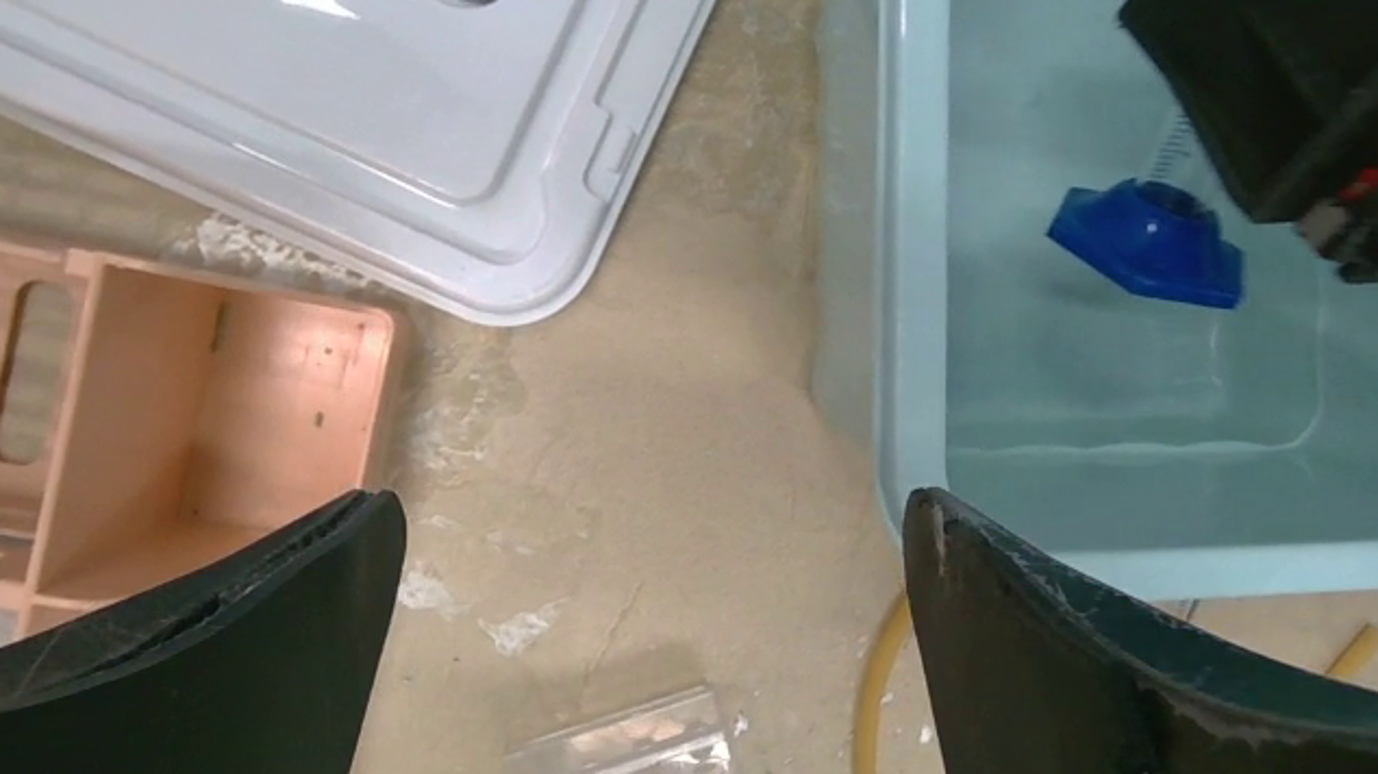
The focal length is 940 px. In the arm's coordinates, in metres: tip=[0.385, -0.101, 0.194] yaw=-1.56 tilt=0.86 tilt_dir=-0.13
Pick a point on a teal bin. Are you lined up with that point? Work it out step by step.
Teal bin: pixel (1326, 440)
Going straight down, the gripper lands at: (588, 433)
Offset right in the image ≈ 0.247 m
Offset up in the image ≈ -0.001 m
Image right, in the arm's axes = (cos(yaw), sin(yaw)) = (cos(-1.56), sin(-1.56)) = (0.011, -1.000)
Image up, in the arm's axes = (-sin(yaw), cos(yaw)) = (1.000, 0.011)
Move = offset right × image right + offset up × image up = 0.247 × (0.011, -1.000) + (-0.001) × (1.000, 0.011) = (0.002, -0.247) m
Goal = tip + move = (0.385, -0.101) + (0.002, -0.247) = (0.387, -0.348) m
Length of the move = √(0.002² + (-0.247)²) = 0.247 m
Lined up (within 0.02 m)? 0.247 ≥ 0.02, so no
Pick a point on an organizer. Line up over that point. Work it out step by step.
Organizer: pixel (92, 414)
Going straight down, the gripper lands at: (588, 433)
Offset right in the image ≈ -0.126 m
Offset up in the image ≈ 0.011 m
Image right, in the arm's axes = (cos(yaw), sin(yaw)) = (cos(-1.56), sin(-1.56)) = (0.011, -1.000)
Image up, in the arm's axes = (-sin(yaw), cos(yaw)) = (1.000, 0.011)
Move = offset right × image right + offset up × image up = -0.126 × (0.011, -1.000) + 0.011 × (1.000, 0.011) = (0.010, 0.126) m
Goal = tip + move = (0.385, -0.101) + (0.010, 0.126) = (0.395, 0.025) m
Length of the move = √(0.010² + 0.126²) = 0.126 m
Lined up to begin with (within 0.02 m)? 0.126 ≥ 0.02, so no
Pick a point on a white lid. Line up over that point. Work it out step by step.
White lid: pixel (355, 18)
Going straight down, the gripper lands at: (588, 433)
Offset right in the image ≈ -0.077 m
Offset up in the image ≈ 0.134 m
Image right, in the arm's axes = (cos(yaw), sin(yaw)) = (cos(-1.56), sin(-1.56)) = (0.011, -1.000)
Image up, in the arm's axes = (-sin(yaw), cos(yaw)) = (1.000, 0.011)
Move = offset right × image right + offset up × image up = -0.077 × (0.011, -1.000) + 0.134 × (1.000, 0.011) = (0.133, 0.078) m
Goal = tip + move = (0.385, -0.101) + (0.133, 0.078) = (0.518, -0.023) m
Length of the move = √(0.133² + 0.078²) = 0.154 m
Lined up to begin with (within 0.02 m)? 0.154 ≥ 0.02, so no
